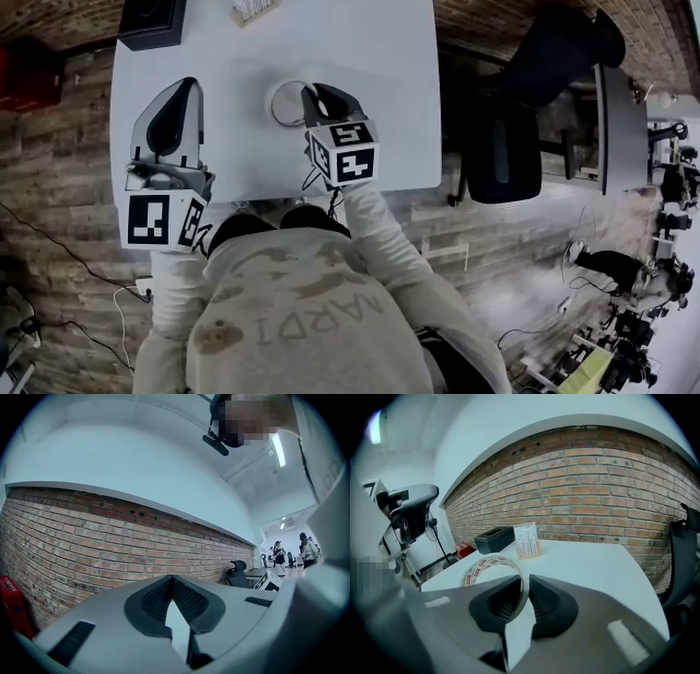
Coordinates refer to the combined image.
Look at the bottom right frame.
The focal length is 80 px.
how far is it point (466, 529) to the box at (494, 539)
125.3 cm
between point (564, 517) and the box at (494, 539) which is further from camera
point (564, 517)
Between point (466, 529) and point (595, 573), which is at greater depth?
point (466, 529)
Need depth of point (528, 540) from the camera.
34.3 cm
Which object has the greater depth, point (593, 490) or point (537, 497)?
point (537, 497)
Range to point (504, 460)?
54.2 cm
